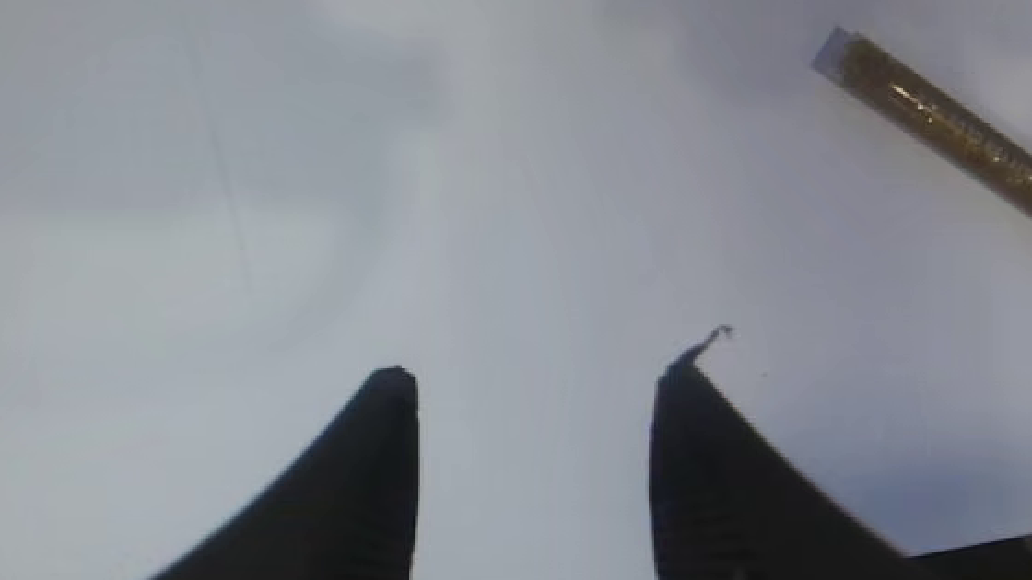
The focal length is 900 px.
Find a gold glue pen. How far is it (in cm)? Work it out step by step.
Pixel: (891, 87)
Opposite edges: (960, 164), (987, 124)
Size in the image = √((987 - 960)² + (164 - 124)²) = 48 px
Real size ≈ 1.4 cm
Depth = focal length × real size / size in the image = 900 × 1.4 / 48 = 26.2 cm
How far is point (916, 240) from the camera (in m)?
0.28
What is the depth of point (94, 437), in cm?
26.1
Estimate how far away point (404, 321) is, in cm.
26.6
